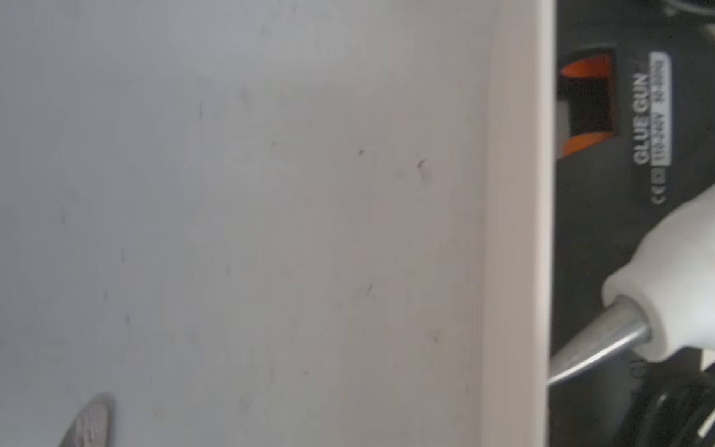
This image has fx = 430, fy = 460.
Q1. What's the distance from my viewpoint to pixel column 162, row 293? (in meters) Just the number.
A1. 0.133

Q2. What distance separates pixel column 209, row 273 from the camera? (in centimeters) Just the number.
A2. 13.2

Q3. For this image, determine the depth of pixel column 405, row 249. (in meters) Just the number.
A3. 0.126

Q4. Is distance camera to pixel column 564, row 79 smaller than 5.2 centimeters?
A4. no

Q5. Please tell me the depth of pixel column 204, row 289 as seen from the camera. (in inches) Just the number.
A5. 5.2

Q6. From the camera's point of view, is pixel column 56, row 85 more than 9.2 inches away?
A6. no

